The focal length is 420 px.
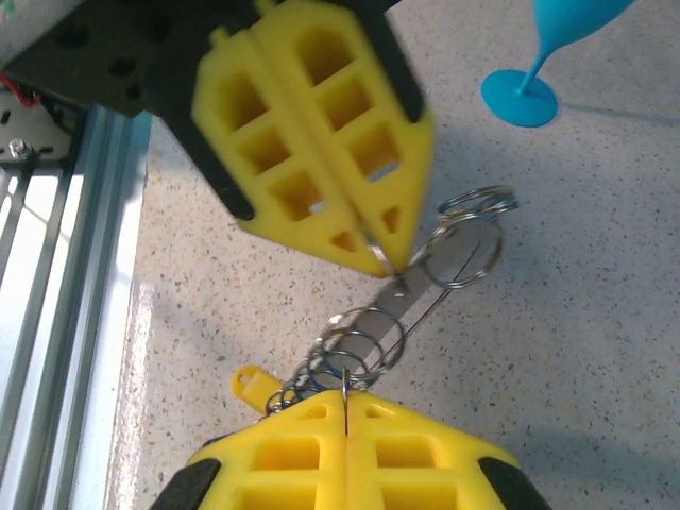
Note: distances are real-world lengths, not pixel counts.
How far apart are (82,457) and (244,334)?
4.48 inches

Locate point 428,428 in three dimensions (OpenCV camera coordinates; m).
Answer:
(0.015, 0.029, 0.072)

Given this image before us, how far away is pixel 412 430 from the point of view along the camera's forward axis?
0.072 meters

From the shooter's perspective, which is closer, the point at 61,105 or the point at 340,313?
the point at 340,313

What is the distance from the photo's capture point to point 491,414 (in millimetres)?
264

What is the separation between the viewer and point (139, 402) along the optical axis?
25.2cm

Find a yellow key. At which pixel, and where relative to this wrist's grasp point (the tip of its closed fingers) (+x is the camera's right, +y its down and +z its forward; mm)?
[250, 383], offset (-58, 43, 166)

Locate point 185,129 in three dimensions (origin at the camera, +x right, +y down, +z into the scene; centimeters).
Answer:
(-3.3, -2.8, 8.8)

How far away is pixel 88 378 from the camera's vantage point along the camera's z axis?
0.258m

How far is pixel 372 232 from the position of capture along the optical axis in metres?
0.096

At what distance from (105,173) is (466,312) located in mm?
301

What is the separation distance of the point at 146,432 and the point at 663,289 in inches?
14.82

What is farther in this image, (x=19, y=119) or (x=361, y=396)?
(x=19, y=119)

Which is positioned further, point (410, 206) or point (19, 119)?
point (19, 119)

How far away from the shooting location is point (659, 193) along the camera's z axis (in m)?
0.355

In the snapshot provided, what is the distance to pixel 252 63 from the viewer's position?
84 mm

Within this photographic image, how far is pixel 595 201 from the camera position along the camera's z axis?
0.347 metres

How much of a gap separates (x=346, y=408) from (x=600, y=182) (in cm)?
36.8
